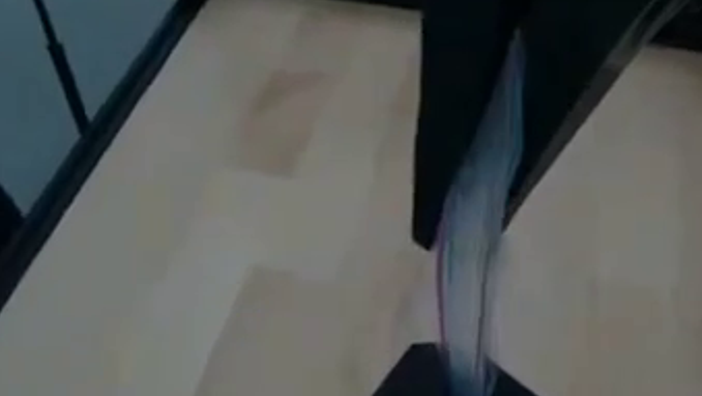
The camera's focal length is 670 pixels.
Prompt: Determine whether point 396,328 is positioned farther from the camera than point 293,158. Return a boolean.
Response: false

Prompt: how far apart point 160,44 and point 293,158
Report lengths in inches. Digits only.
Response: 5.9

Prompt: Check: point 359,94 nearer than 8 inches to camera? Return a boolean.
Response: false

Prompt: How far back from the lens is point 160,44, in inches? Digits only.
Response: 18.9

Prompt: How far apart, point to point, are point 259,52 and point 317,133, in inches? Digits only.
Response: 3.5

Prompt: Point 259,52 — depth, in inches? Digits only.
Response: 18.4

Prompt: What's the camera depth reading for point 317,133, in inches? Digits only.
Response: 16.3

